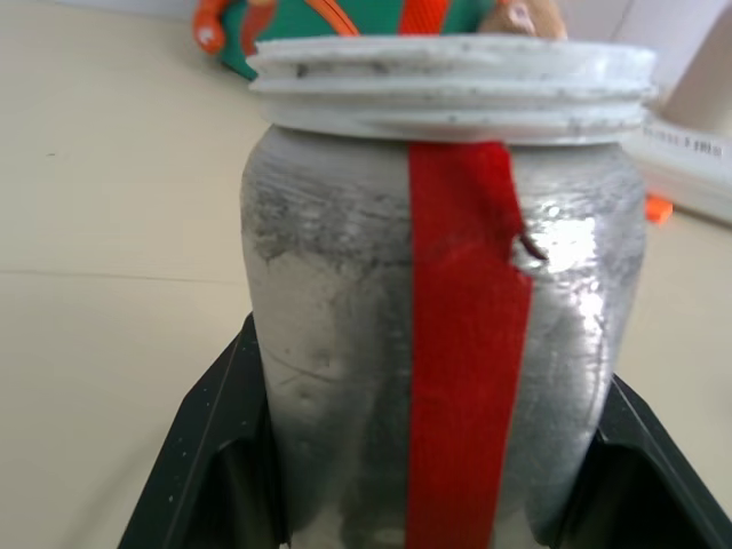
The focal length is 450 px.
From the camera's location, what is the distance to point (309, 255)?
0.053 m

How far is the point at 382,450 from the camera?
5.5 centimetres

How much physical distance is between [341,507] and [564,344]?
0.116ft

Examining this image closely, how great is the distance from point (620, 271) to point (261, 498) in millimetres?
56

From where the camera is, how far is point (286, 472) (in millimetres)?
63

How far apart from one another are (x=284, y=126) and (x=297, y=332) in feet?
0.088

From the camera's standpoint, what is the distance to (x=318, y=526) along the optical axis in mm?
63

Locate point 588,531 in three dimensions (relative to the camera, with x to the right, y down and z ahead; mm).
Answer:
(32, 36, 63)

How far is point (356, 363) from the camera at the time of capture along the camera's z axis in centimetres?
5.3

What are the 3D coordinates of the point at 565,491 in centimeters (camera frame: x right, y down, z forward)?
(2.7, 2.9, 6.0)

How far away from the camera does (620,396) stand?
0.066 metres

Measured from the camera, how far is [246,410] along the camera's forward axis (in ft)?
0.200

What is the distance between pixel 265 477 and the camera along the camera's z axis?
61 mm

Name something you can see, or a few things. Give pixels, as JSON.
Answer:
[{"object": "jar", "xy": [440, 333]}]

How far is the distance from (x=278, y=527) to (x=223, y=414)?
0.069 ft
